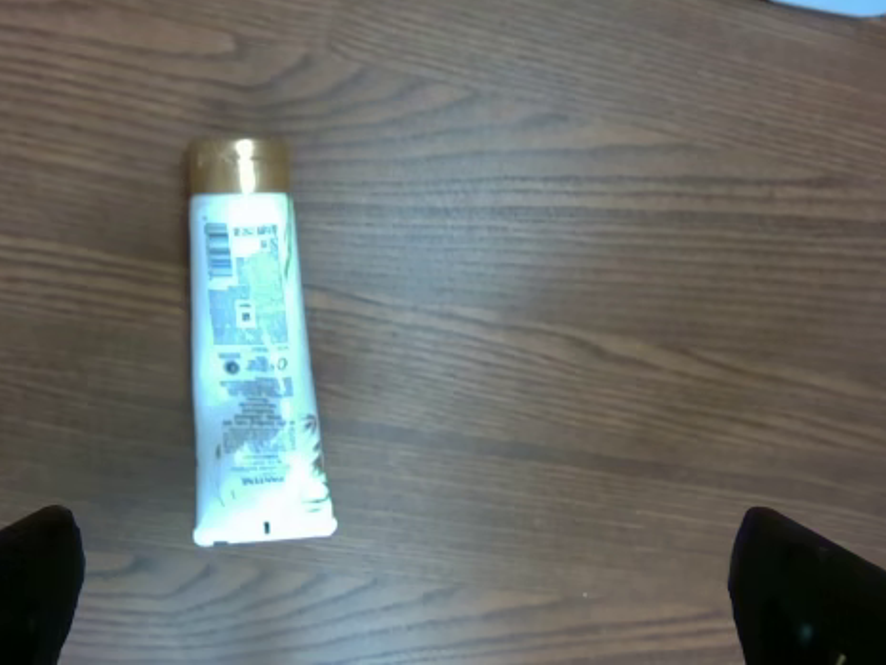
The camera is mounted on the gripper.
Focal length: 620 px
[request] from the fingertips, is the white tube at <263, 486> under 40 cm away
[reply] yep
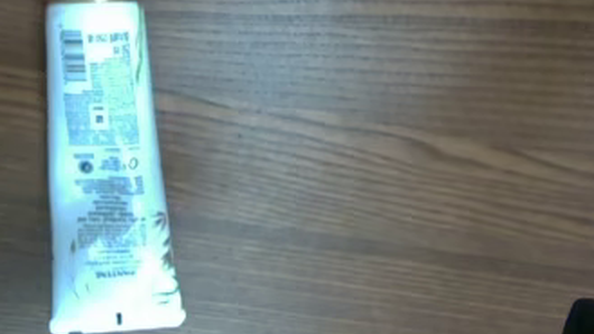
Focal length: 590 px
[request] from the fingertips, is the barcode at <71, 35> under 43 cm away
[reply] yep
